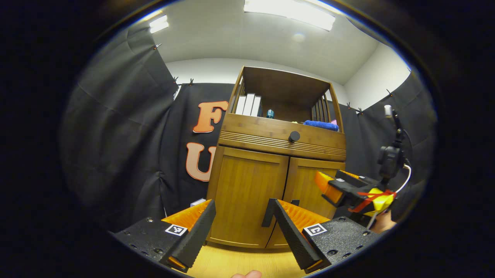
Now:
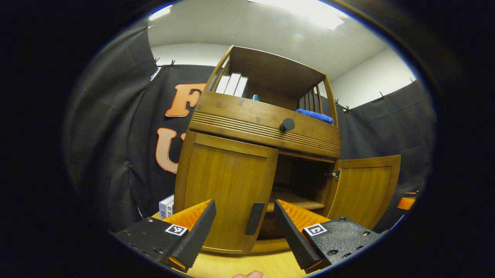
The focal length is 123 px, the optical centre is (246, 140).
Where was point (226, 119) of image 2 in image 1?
[246, 135]
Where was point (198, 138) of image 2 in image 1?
[226, 151]
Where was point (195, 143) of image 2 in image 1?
[224, 155]
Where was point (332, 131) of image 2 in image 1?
[337, 137]
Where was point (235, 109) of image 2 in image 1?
[252, 127]
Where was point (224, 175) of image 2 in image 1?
[246, 178]
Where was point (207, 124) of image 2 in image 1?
[232, 140]
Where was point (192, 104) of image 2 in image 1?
[215, 121]
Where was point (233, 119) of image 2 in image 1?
[251, 135]
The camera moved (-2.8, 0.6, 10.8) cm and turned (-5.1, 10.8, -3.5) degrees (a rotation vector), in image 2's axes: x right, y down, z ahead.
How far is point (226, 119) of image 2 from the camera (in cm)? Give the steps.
Same point in image 1: (246, 135)
Lens distortion: small
With the camera's turn undone = (246, 135) rotated by (5.1, -10.8, 3.5) degrees = (223, 123)
Parallax in y = 123 - 119 = 4 px, too small to triangulate
Depth ≈ 35.8 cm
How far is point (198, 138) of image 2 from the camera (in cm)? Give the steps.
Same point in image 1: (226, 151)
Lens distortion: small
With the camera's turn undone = (226, 151) rotated by (5.1, -10.8, 3.5) degrees = (201, 138)
Parallax in x = 201 - 198 = 3 px, too small to triangulate
Depth ≈ 32.9 cm
